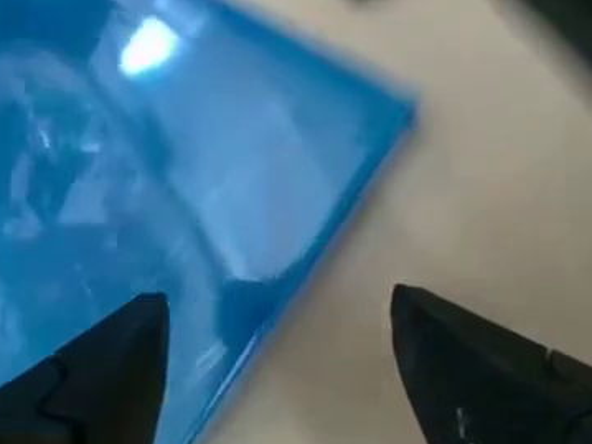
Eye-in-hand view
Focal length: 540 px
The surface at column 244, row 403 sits 133 millimetres from the camera.
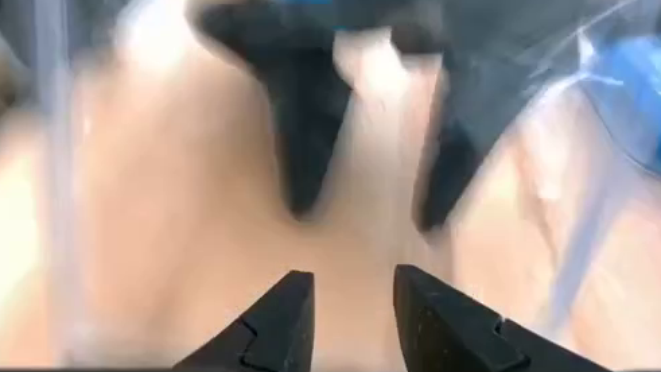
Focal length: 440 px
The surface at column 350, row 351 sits 140 millimetres from the camera.
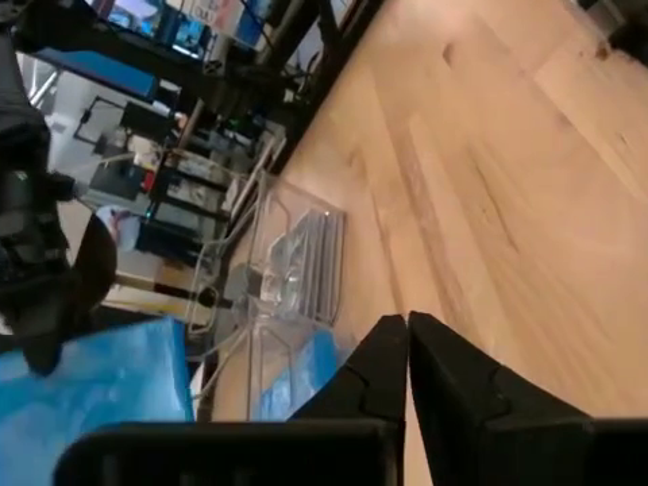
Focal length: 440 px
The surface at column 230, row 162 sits 5160 millimetres from the camera.
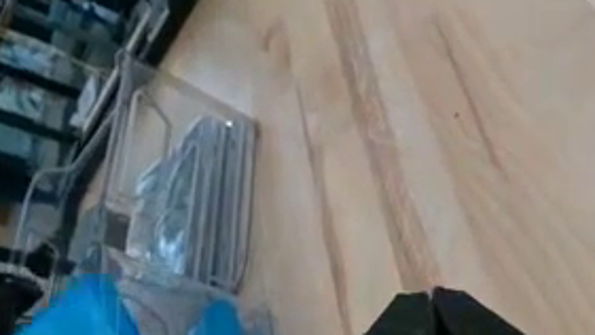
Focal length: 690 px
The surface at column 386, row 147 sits 366 millimetres from the camera.
